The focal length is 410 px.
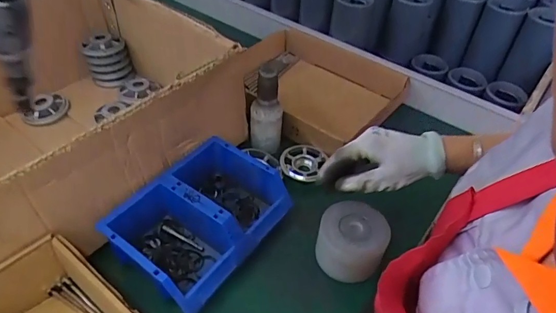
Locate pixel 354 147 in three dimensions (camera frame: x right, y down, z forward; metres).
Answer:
(0.088, -0.010, 0.467)

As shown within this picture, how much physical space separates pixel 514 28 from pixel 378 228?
62.2 cm

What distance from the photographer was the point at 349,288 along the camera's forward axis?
1.721 feet

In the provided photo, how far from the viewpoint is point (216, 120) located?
0.631 meters

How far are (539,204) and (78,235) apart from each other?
1.583ft

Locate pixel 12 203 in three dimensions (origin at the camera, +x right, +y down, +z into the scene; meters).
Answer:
(-0.269, 0.048, 0.409)

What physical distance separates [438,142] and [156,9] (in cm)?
48.6

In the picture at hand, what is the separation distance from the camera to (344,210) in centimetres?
53.4

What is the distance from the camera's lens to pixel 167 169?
567 millimetres

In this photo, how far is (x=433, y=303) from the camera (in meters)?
0.277

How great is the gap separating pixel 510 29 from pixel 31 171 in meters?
0.912

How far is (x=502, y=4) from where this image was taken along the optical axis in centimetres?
87.0

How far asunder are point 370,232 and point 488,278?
0.873ft

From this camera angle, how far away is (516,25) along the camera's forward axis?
2.808 ft

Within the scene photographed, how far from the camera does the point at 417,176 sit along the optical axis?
1.521ft

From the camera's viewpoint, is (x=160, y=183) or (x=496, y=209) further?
(x=160, y=183)

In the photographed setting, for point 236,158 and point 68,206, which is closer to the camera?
point 68,206

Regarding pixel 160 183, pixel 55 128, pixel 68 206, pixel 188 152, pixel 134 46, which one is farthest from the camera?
pixel 134 46

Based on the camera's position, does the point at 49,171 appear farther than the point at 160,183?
No

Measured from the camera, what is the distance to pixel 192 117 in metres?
0.585

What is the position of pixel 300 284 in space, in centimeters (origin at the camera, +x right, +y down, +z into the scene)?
(3.0, 17.0, 53.8)

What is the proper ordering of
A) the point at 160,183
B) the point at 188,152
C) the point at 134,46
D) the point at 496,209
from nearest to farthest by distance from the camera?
the point at 496,209, the point at 160,183, the point at 188,152, the point at 134,46

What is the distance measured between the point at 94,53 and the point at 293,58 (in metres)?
0.397
